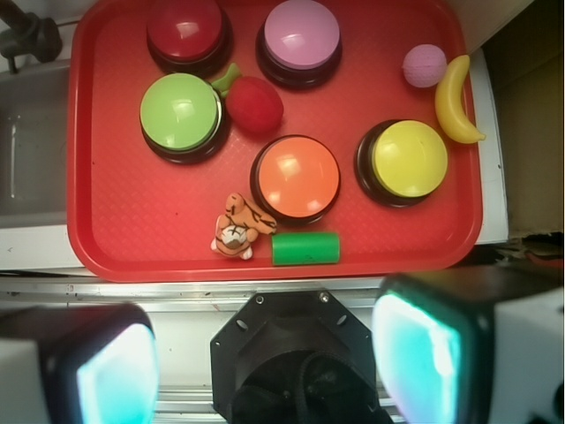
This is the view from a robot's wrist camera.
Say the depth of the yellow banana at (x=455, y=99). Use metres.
0.273m
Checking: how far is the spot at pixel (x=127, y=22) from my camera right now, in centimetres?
29.4cm
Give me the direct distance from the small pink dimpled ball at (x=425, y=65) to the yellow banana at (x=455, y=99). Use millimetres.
45mm
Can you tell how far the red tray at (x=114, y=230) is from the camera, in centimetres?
28.9cm
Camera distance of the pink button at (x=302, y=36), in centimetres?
26.5cm
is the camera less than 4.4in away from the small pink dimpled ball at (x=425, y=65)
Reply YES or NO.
NO
